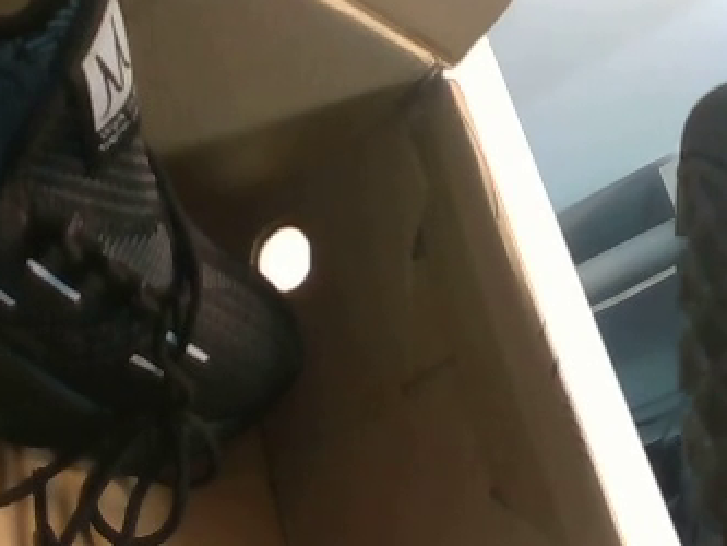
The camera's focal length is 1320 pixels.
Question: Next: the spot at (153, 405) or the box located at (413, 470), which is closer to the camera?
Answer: spot at (153, 405)

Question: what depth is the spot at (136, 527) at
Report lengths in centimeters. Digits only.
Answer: 41.1

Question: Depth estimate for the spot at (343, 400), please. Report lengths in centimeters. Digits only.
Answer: 47.8

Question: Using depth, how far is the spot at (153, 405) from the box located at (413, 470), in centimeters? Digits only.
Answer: 10.4

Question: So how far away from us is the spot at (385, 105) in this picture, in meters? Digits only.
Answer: 0.484

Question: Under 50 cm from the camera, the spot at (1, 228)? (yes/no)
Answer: yes

